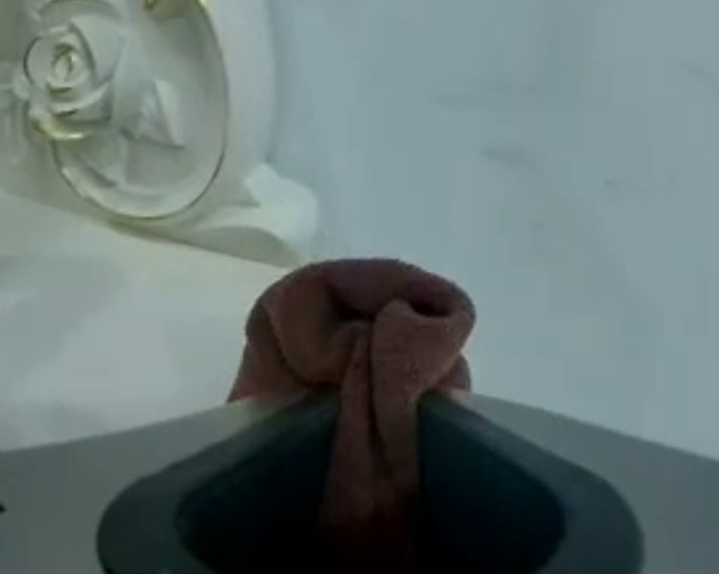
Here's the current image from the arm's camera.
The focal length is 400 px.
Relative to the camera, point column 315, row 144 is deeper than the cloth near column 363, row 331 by 0.063 m.
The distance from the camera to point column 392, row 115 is 0.160 m.
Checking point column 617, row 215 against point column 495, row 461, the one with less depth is point column 495, row 461.
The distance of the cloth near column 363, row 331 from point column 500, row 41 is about 0.125 m.
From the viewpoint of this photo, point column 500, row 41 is 0.133 m away.
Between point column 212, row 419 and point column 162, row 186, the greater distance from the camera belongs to point column 162, row 186.
